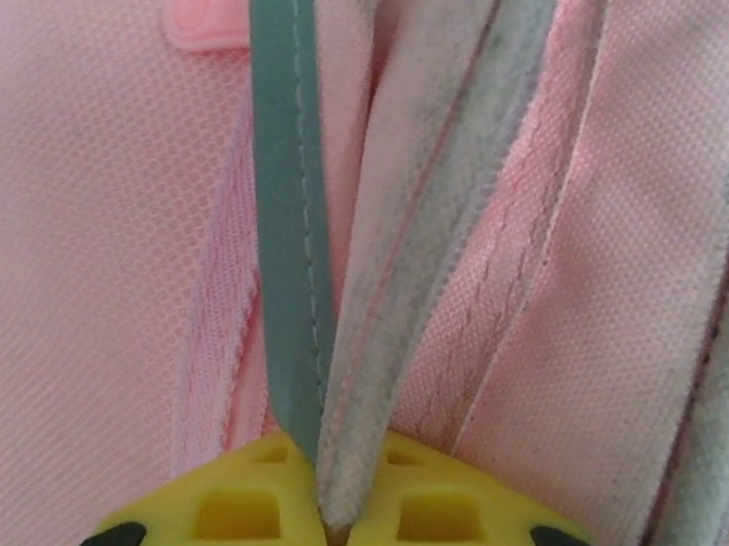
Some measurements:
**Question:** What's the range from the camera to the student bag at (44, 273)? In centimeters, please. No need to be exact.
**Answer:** The camera sees the student bag at (44, 273) at a depth of 13cm.

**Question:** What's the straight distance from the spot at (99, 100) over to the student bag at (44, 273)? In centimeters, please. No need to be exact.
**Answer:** Between the spot at (99, 100) and the student bag at (44, 273), the distance is 4cm.

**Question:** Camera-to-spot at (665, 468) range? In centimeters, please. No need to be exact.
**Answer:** Measured from the camera, the spot at (665, 468) is 7cm away.

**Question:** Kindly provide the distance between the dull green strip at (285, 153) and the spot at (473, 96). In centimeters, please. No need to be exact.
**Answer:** In the real scene, the dull green strip at (285, 153) and the spot at (473, 96) are separated by 3cm, point to point.

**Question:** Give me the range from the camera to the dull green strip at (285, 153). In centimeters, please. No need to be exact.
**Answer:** In camera coordinates, the dull green strip at (285, 153) has a depth of 9cm.

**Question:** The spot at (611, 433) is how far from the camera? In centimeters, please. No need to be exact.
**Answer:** From the lens, the spot at (611, 433) is about 8cm away.

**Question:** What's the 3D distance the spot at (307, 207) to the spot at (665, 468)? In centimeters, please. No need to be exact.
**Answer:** The straight-line distance between the spot at (307, 207) and the spot at (665, 468) is 6cm.

